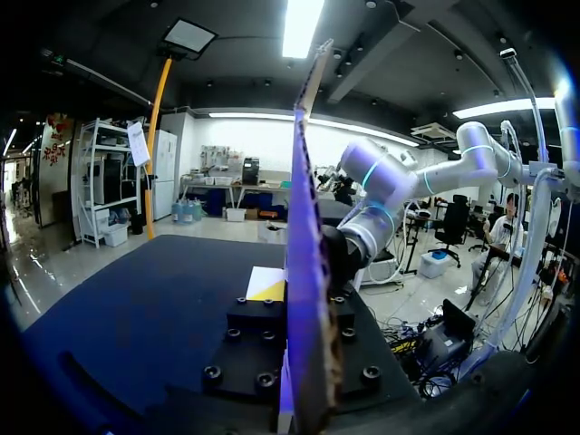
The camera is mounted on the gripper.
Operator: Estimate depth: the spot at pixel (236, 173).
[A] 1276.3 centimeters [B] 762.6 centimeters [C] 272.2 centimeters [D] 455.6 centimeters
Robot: [D] 455.6 centimeters
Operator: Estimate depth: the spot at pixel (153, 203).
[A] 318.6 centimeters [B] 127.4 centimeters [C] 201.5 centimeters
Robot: [A] 318.6 centimeters
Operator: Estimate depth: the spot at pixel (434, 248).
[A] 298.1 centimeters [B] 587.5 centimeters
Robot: [A] 298.1 centimeters
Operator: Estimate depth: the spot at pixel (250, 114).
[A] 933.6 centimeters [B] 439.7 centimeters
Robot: [B] 439.7 centimeters
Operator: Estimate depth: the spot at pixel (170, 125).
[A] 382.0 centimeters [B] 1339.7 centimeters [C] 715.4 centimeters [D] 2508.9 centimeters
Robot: [A] 382.0 centimeters
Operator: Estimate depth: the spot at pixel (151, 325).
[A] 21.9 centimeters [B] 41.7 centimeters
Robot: [A] 21.9 centimeters
